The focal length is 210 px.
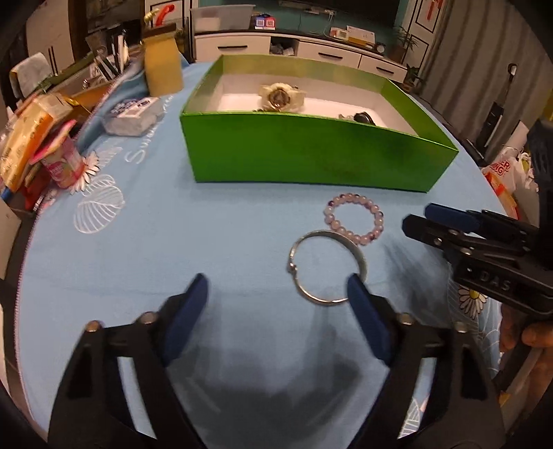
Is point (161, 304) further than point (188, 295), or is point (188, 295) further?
point (161, 304)

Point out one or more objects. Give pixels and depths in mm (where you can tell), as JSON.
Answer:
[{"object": "silver bangle", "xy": [327, 268]}, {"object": "yellow jar", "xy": [162, 69], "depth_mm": 258}, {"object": "pink cup", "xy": [62, 162]}, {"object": "pink bead bracelet", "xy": [355, 217]}, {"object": "green box", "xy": [321, 152], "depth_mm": 169}]

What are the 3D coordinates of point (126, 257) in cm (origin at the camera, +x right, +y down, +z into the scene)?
(-12.4, 3.2, 14.1)

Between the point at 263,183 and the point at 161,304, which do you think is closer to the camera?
the point at 161,304

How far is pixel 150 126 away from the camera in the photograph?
0.786 feet

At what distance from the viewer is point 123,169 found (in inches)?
7.60

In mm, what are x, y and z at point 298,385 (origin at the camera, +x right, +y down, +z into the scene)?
(14, 110, 107)

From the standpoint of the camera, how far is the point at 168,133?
232mm

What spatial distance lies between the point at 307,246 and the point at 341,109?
261 millimetres

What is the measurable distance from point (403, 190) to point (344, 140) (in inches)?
4.54

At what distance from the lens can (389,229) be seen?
18.5cm

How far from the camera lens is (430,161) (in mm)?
176

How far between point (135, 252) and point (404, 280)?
23.0 centimetres

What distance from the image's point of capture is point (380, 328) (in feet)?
0.22

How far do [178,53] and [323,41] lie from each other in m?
1.69

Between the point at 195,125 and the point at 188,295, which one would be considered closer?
the point at 188,295

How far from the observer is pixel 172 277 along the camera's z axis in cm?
13.9

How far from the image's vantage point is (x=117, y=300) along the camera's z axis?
0.12 meters
